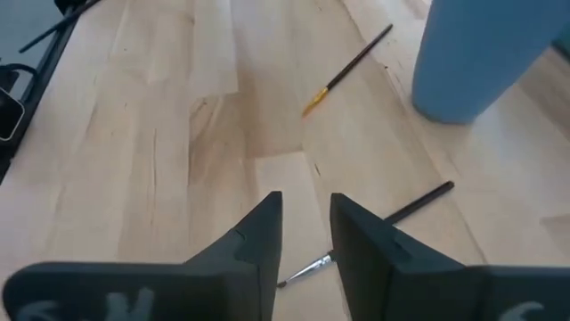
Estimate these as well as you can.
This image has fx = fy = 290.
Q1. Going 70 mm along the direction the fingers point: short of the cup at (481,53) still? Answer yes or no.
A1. yes

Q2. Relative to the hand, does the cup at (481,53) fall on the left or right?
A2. right

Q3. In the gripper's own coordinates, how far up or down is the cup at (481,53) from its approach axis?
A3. up 56 mm

